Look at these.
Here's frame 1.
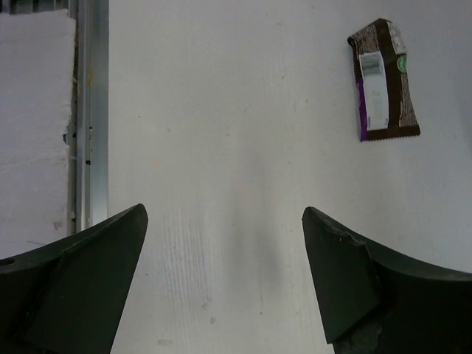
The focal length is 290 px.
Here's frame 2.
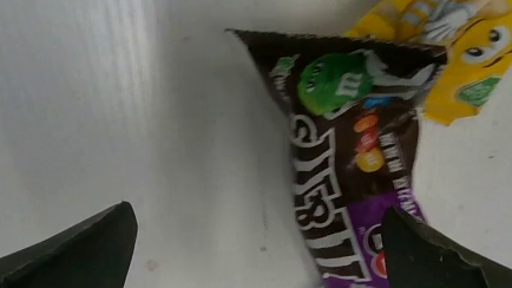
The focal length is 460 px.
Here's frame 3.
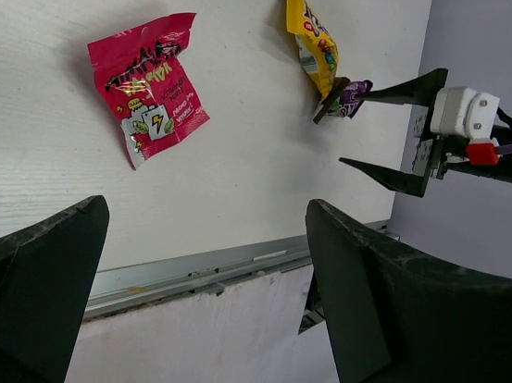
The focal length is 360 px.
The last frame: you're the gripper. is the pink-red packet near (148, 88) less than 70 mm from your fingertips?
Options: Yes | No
No
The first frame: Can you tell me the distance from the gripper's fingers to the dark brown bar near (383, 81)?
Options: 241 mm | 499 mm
241 mm
